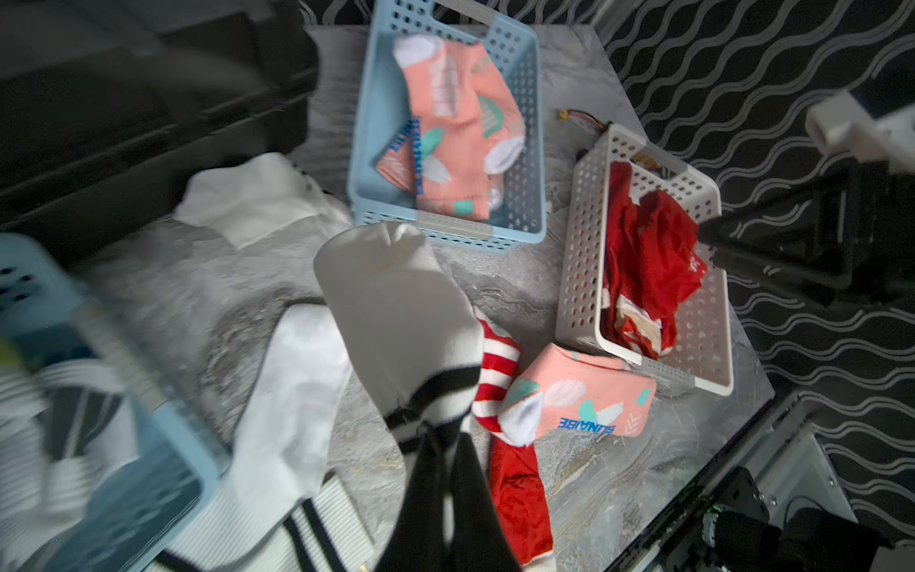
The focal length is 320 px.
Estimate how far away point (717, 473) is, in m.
0.445
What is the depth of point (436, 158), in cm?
36.2
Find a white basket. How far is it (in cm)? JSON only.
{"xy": [697, 362], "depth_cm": 42.2}
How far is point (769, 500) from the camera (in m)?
0.455
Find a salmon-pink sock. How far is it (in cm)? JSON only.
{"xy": [449, 177], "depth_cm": 35.8}
